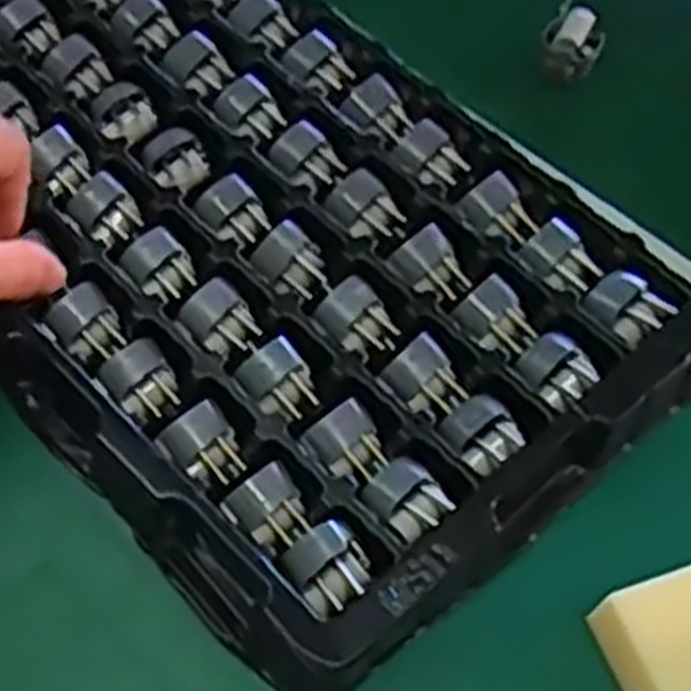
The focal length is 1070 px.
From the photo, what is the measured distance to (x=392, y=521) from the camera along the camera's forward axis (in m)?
0.358

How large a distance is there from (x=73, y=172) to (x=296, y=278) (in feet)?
0.327

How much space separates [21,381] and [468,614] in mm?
180

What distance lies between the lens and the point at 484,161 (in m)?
0.440

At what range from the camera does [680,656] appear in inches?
13.54

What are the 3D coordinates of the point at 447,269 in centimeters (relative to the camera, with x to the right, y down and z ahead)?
(3.7, -2.8, 41.9)

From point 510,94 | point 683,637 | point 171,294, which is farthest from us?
point 510,94

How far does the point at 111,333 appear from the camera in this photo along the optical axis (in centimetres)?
39.3

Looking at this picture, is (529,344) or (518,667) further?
(529,344)

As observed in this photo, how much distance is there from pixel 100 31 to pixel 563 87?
20.5 cm

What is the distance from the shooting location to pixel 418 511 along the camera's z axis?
0.360 m

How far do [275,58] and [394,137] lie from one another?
0.202 ft

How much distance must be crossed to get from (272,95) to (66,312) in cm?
13.0

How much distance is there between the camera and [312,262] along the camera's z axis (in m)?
0.411

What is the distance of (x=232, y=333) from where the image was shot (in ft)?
1.297

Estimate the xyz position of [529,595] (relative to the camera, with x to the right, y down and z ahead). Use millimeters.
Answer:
(62, 86, 373)

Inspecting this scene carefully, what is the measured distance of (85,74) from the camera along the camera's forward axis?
450 millimetres

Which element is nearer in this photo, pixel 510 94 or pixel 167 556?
pixel 167 556

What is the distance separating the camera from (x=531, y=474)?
0.369m

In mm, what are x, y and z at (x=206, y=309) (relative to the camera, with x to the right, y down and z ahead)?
(-51, -13, 394)

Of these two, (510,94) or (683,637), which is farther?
(510,94)

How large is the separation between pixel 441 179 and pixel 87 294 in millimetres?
146

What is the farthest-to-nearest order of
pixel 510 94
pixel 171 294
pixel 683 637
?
pixel 510 94 > pixel 171 294 > pixel 683 637
